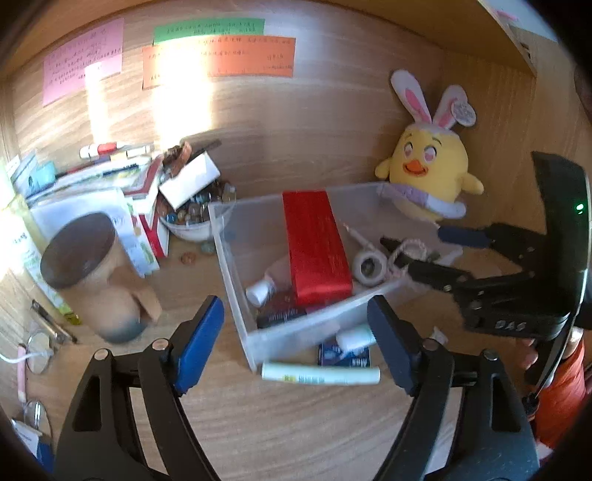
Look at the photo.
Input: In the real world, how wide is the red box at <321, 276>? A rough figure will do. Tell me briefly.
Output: About 56mm, judging by the image.
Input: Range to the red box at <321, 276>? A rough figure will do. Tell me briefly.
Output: 209mm, roughly.
